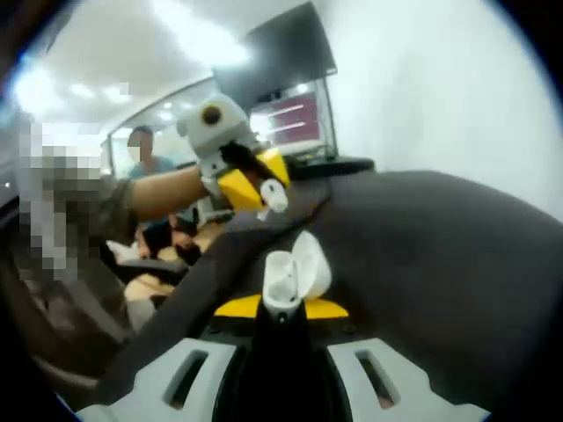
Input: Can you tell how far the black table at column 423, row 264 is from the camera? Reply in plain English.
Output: 128 mm or so.
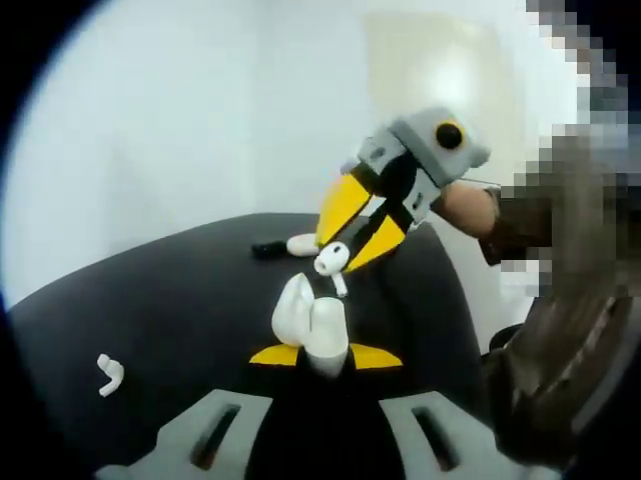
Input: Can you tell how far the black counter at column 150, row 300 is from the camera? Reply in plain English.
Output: 174 mm or so.
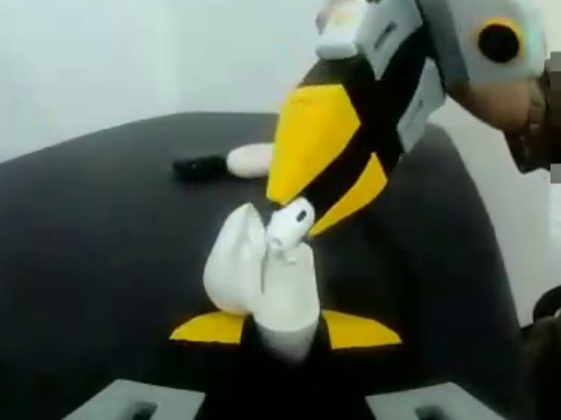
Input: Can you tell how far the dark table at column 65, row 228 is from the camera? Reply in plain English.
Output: 215 mm or so.
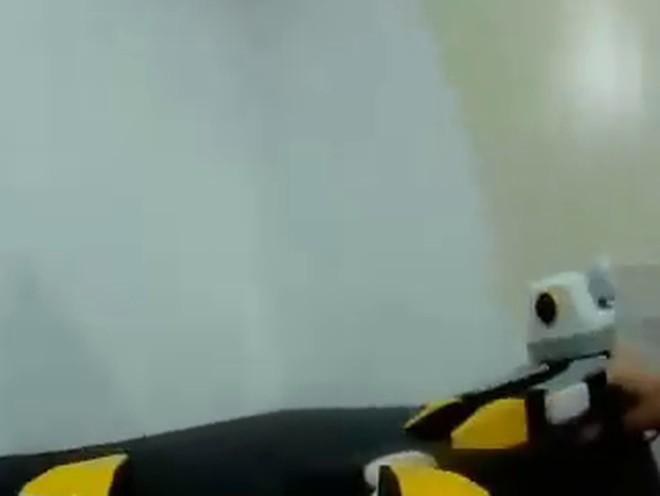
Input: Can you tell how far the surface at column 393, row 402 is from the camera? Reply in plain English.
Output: 828 mm or so.
